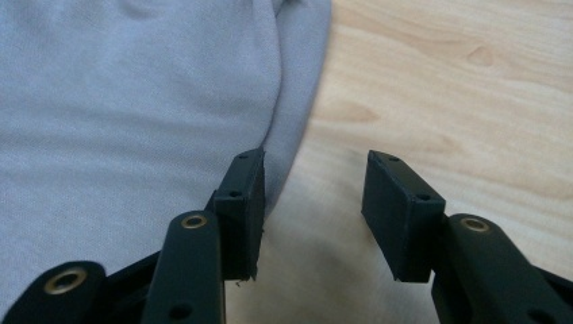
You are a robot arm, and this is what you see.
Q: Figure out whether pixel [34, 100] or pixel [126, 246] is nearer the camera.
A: Pixel [126, 246]
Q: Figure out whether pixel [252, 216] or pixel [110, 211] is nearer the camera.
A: Pixel [252, 216]
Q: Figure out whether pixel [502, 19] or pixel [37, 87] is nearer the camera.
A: Pixel [37, 87]
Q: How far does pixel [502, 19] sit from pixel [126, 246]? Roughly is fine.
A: 21 cm
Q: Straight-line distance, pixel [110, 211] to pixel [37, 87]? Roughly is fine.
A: 7 cm
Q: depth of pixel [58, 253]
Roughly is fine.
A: 9 cm
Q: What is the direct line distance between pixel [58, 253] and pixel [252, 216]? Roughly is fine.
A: 6 cm
